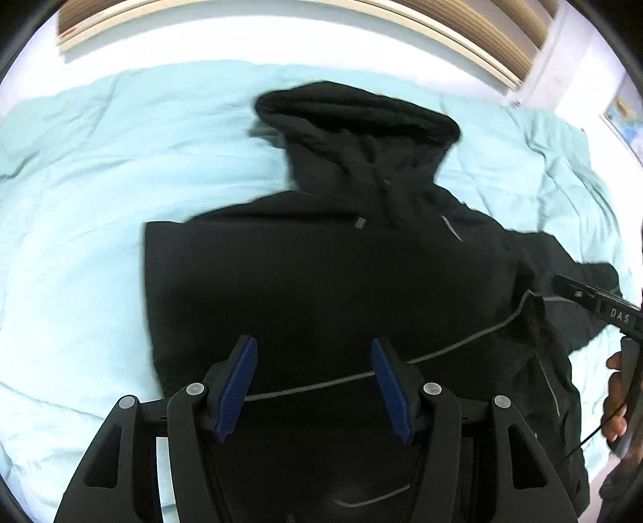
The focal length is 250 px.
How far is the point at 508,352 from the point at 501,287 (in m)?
0.08

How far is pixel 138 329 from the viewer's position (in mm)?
156

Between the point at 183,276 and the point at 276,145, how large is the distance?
0.22m

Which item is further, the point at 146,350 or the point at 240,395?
the point at 146,350

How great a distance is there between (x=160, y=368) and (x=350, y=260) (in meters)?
0.17

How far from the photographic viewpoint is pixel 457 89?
1.784 feet

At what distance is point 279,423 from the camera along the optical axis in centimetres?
14.2

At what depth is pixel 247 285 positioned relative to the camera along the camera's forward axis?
18.2 centimetres

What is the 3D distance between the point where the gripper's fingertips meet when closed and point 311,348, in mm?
47

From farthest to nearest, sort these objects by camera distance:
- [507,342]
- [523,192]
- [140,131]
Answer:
1. [523,192]
2. [140,131]
3. [507,342]

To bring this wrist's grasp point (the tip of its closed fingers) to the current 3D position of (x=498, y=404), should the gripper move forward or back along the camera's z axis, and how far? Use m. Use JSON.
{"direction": "back", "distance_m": 0.073}

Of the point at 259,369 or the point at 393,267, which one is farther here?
the point at 393,267

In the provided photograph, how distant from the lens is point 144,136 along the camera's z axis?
0.25m

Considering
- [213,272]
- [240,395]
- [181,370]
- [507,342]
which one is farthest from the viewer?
[507,342]

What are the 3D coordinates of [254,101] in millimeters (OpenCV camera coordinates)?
(-81, -220, 255)

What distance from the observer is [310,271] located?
202 millimetres

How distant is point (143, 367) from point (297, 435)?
0.12 metres

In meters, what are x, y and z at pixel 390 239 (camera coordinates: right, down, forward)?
(0.069, -0.033, 0.231)

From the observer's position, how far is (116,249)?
0.577 feet

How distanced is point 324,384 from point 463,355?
13.8 cm

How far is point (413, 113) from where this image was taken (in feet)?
0.95

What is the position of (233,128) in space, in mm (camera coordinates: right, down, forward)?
(-121, -206, 295)

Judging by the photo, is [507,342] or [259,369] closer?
[259,369]

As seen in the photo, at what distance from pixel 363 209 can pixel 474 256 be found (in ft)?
0.44

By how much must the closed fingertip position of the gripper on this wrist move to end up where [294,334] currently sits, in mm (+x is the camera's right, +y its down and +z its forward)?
(-17, 9, 44)

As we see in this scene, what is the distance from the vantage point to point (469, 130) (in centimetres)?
42.8

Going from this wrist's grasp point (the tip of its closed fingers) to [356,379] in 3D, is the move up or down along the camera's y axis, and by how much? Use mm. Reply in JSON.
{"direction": "down", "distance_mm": 42}
